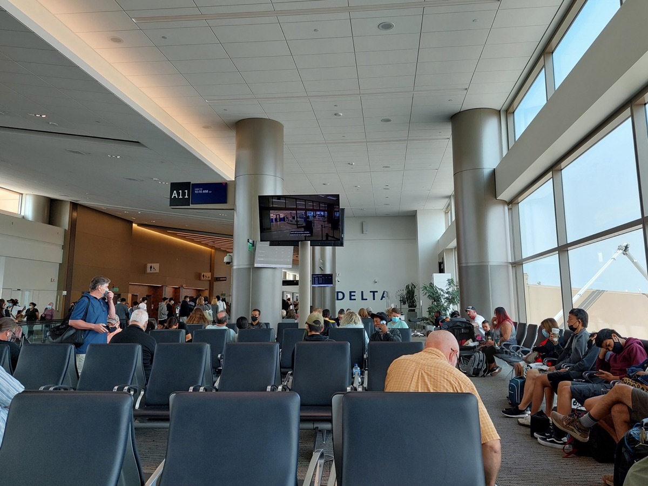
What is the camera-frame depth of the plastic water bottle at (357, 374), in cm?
456.6
